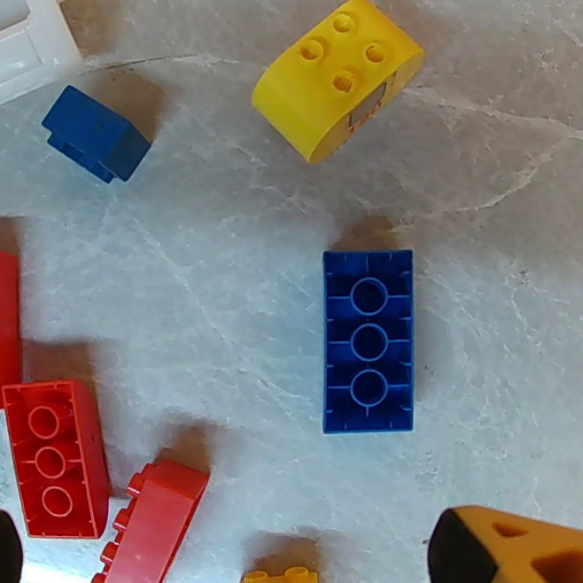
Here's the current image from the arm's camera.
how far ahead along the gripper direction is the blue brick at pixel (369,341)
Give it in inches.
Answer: 4.2 inches
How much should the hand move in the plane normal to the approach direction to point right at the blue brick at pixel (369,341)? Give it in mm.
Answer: 54 millimetres to the right, 44 millimetres down
